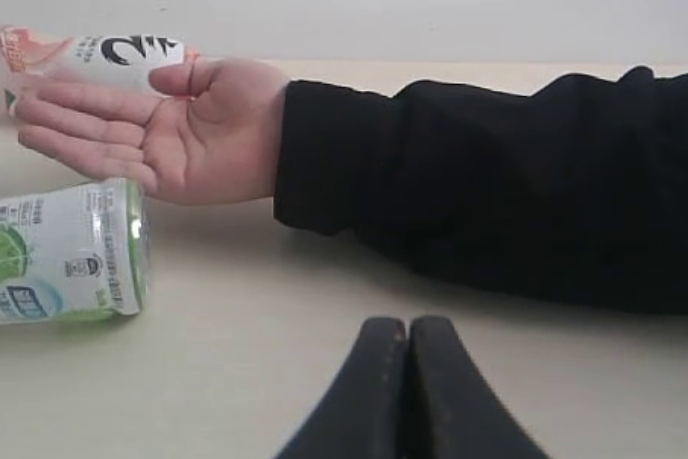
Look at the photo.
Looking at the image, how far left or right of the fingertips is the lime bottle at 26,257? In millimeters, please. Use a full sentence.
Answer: With respect to the gripper tips, the lateral displacement of the lime bottle at 26,257 is 172 mm to the left.
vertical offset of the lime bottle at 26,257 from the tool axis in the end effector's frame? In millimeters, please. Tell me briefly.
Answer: Go 88 mm down.
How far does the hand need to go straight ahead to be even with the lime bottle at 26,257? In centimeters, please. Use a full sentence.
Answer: The approach depth from the fingertips to the lime bottle at 26,257 is about 21.2 cm.
